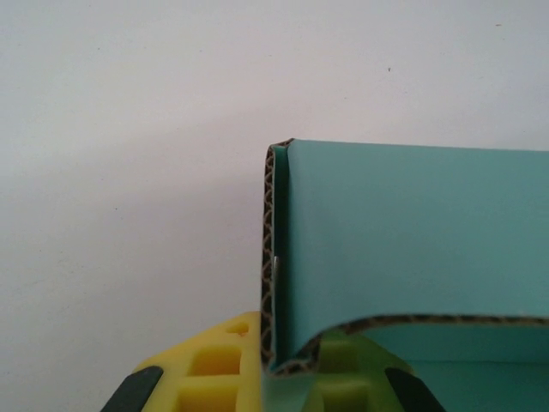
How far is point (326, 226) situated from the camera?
73mm

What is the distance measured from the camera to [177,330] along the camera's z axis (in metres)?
0.135

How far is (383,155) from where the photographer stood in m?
0.097

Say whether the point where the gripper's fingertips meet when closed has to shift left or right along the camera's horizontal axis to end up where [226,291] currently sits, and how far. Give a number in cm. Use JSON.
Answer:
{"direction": "left", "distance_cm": 2.2}

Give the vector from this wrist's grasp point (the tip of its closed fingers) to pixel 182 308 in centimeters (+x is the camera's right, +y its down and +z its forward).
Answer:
(-3.9, 0.8, 4.7)

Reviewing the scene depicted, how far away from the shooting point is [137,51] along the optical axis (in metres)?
0.234

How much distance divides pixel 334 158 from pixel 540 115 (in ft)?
0.708

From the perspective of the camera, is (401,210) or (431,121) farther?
(431,121)

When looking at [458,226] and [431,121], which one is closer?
[458,226]

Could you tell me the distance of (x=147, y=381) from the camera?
60 millimetres

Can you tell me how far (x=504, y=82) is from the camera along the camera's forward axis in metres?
0.243

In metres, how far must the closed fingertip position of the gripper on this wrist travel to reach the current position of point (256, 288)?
0.055

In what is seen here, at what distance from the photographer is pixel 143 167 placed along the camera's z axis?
0.587 ft

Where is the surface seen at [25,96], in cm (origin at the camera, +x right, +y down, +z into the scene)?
(-15.0, -6.7, 20.3)

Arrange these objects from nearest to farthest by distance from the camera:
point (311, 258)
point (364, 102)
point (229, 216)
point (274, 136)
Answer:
1. point (311, 258)
2. point (229, 216)
3. point (274, 136)
4. point (364, 102)

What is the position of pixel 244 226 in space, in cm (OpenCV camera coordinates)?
(-1.3, 1.0, 16.3)

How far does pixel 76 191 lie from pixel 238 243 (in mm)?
86

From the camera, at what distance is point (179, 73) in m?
0.224

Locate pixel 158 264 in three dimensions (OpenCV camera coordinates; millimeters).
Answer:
(-50, 26, 150)

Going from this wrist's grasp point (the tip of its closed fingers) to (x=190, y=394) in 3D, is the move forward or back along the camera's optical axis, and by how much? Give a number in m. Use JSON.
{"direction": "back", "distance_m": 0.034}

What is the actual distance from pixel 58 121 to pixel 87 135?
0.022 meters

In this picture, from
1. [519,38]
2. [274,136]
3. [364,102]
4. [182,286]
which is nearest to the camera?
[182,286]

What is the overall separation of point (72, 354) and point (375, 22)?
30.4 cm

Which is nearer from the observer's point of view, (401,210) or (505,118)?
(401,210)

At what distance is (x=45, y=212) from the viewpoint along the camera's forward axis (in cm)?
16.0

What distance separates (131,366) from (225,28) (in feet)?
0.778

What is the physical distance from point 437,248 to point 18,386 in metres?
0.147
